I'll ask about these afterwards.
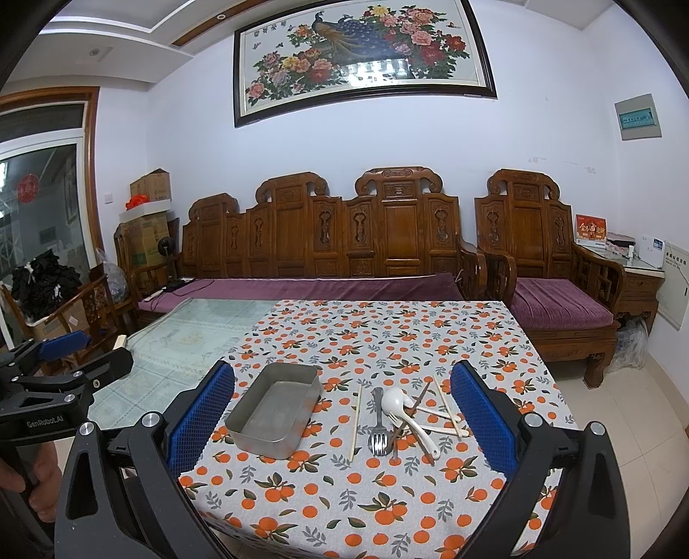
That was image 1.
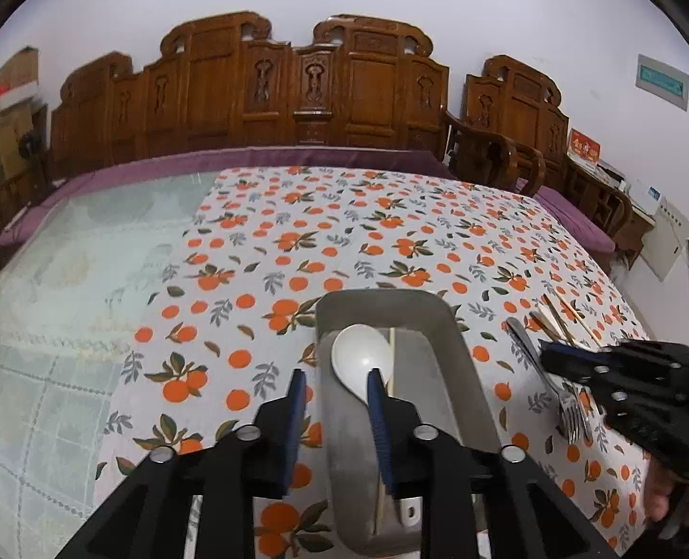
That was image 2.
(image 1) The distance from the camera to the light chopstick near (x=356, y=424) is 436 mm.
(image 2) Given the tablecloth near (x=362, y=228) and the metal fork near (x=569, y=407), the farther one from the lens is the tablecloth.
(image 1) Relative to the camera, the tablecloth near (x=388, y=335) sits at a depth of 722 mm.
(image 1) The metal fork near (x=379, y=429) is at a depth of 403 mm.
